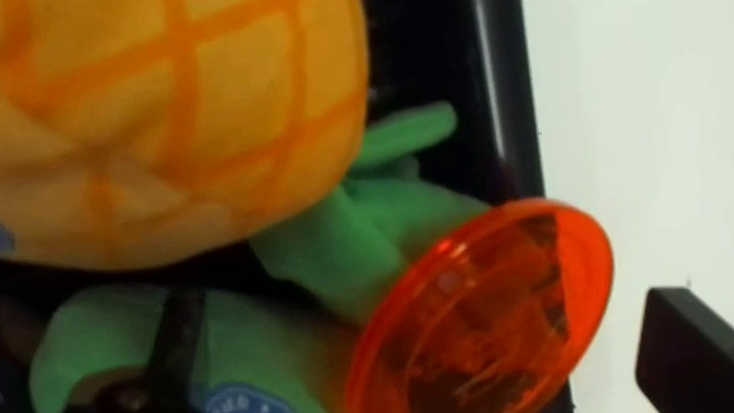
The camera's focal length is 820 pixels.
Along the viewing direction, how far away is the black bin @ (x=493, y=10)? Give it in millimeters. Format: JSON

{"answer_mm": 158}

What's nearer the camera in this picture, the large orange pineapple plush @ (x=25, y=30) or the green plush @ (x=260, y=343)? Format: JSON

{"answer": "large orange pineapple plush"}

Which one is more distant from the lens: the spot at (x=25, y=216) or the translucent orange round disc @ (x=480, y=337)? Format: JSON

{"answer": "translucent orange round disc @ (x=480, y=337)"}

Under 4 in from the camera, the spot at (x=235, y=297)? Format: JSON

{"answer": false}

